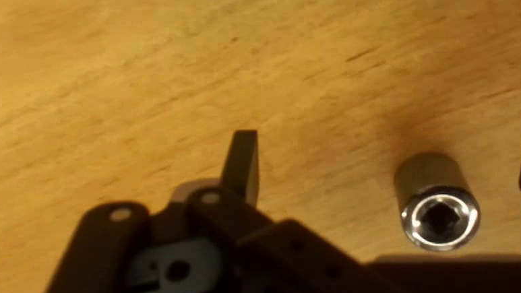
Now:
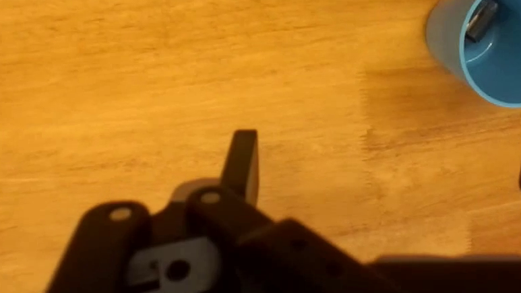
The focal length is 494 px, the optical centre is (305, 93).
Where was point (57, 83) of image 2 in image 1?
hidden
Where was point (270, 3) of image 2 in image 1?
[430, 69]
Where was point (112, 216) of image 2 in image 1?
on the gripper
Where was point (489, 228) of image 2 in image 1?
out of view
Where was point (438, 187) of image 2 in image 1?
out of view
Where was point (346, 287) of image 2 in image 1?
on the gripper
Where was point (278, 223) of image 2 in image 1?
on the gripper
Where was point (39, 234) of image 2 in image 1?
out of view
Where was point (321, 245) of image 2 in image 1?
on the gripper
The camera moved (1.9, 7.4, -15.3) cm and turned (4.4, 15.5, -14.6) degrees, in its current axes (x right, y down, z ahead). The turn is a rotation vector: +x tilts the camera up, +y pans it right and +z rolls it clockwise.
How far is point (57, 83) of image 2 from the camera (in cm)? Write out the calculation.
Match in image 1: hidden, so can't triangulate
Depth ~ 33.9 cm
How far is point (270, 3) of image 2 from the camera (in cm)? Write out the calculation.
Match in image 1: (430, 69)
Lens distortion: small
Without the rotation = (430, 69) rotated by (-4.4, -15.5, 14.6) degrees = (292, 122)
Parallax in y = 122 - 3 = 119 px
Pixels from centre = 122 - 93 = 29 px
Depth = (focal length * move down - pixels from centre * move ahead) / parallax = (494 * 7.4 - 29 * (-15.3)) / 119 = (3655.6 - (-443.7)) / 119 = 4099.3 / 119 = 34.4 cm
